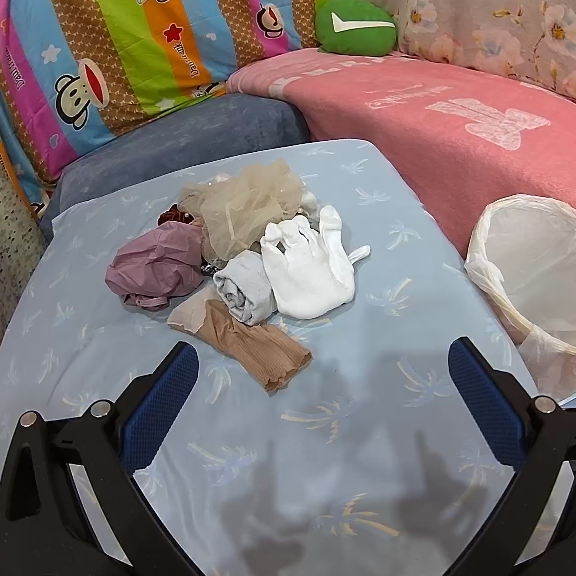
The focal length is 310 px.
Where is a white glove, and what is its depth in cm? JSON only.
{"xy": [309, 269], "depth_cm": 26.9}
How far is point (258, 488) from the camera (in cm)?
16.8
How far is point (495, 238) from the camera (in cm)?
38.4
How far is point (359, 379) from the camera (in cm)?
23.0
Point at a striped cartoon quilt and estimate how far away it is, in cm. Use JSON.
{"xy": [117, 27], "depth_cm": 57.2}
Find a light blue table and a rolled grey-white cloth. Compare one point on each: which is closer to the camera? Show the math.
Light blue table: at (357, 431), depth ~ 19.9 cm
Rolled grey-white cloth: at (245, 291), depth ~ 25.4 cm
Comparison: 19.9 < 25.4
Closer to the camera: light blue table
